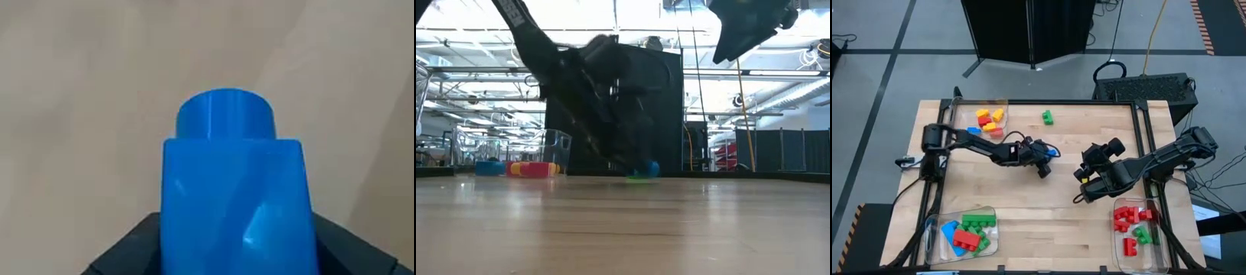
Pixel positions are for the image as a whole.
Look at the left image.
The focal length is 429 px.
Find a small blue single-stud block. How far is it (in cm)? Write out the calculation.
Pixel: (235, 218)
Endpoints: (162, 214), (312, 210)
Span in pixels = √((312 - 162)² + (214 - 210)²) = 150 px
True span ≈ 3.1 cm
Distance from the camera = focal length · true span / span in pixels = 429 · 3.1 / 150 = 8.9 cm
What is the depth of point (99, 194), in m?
0.132
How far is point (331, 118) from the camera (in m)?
0.144
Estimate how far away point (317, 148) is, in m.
0.139
